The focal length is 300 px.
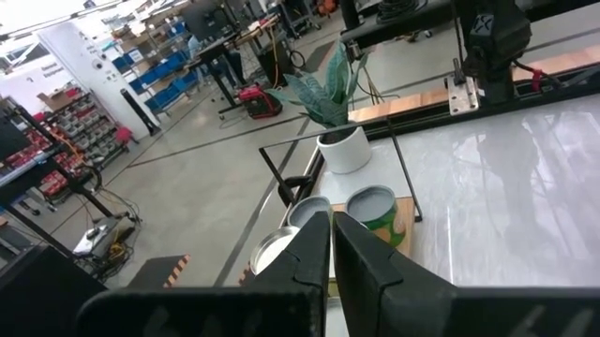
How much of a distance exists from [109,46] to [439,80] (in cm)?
518.4

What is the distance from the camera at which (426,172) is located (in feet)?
1.721

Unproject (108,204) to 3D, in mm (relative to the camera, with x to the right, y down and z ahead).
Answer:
(-2320, 396, 3594)

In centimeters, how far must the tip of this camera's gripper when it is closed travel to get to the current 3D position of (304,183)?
52.6

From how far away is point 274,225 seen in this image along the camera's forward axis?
2.120 metres

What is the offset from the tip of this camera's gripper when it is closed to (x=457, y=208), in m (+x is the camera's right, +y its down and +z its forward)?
(0.214, 0.034, 0.327)

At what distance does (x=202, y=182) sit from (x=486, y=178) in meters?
3.107

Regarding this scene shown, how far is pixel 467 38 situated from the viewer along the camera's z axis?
54.9 centimetres

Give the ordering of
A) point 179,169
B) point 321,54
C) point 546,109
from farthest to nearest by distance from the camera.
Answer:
point 321,54
point 179,169
point 546,109

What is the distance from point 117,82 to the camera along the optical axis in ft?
16.894

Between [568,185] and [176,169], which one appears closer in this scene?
[568,185]

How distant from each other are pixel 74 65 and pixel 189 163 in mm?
2785

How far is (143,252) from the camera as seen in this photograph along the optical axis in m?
2.641

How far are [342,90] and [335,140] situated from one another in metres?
0.103

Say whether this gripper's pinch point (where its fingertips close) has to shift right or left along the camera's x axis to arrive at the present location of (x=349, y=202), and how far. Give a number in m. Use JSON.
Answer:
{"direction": "right", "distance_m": 0.050}

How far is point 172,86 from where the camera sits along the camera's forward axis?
5677 millimetres

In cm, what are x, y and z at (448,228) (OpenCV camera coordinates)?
(20.1, 7.9, 41.7)

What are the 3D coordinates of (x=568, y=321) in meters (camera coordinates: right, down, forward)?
(0.032, 0.018, 0.036)

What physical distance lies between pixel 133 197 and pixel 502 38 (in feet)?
13.804

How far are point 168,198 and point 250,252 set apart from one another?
174.0 centimetres

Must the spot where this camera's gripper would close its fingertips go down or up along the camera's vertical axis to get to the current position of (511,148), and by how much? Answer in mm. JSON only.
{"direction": "up", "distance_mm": 56}

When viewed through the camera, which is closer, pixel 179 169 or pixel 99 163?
pixel 179 169

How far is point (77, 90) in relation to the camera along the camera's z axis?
15.647ft

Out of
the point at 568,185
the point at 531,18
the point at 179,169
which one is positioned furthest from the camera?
the point at 179,169

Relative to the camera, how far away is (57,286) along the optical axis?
6.581 feet

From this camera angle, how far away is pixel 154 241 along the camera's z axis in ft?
8.863

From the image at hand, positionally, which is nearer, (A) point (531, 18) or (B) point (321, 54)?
(A) point (531, 18)
